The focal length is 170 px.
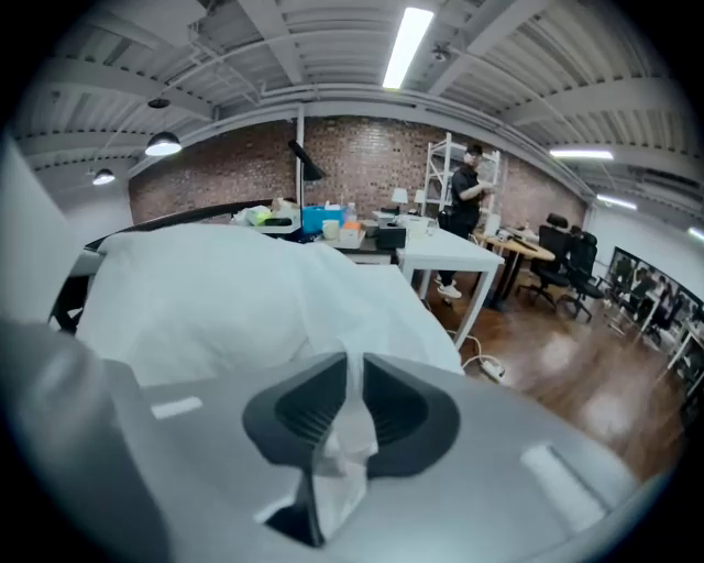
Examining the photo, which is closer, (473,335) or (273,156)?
(473,335)

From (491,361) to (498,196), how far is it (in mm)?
3280

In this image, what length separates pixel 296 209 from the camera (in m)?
0.836

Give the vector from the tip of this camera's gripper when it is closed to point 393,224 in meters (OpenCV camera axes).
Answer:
(0.197, -0.290, 0.666)

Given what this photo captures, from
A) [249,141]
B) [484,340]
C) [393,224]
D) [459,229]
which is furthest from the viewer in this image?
[249,141]

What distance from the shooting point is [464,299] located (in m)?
1.691

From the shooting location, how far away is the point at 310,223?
100.7 cm

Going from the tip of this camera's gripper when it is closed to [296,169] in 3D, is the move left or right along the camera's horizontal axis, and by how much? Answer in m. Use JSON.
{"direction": "left", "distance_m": 0.955}

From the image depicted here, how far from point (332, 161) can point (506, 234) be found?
8.467 ft

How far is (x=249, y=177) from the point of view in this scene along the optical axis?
2.438 m

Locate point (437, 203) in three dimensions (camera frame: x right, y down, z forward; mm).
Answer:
(1474, -1237, 2625)

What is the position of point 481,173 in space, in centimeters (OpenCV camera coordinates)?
(217.2, -171.9, 215.0)

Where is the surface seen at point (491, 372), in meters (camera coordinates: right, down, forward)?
(0.955, 0.686, 0.854)

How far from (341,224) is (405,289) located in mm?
755

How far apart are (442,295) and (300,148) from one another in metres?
1.814

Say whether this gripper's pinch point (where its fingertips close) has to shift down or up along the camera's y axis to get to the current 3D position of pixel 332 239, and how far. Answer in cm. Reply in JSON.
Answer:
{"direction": "up", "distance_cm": 23.3}

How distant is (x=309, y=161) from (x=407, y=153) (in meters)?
2.427

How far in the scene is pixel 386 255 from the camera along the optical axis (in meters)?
0.758

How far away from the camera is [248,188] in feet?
8.266

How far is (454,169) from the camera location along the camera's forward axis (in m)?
2.339

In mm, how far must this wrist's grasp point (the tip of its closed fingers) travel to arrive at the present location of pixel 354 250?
655

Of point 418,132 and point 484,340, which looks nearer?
point 484,340

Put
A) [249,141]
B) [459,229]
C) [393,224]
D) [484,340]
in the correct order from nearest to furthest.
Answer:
[393,224] < [484,340] < [459,229] < [249,141]

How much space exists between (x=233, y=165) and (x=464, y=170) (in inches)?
140.68

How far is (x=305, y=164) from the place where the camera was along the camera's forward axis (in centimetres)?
71.6

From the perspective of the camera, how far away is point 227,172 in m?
2.351
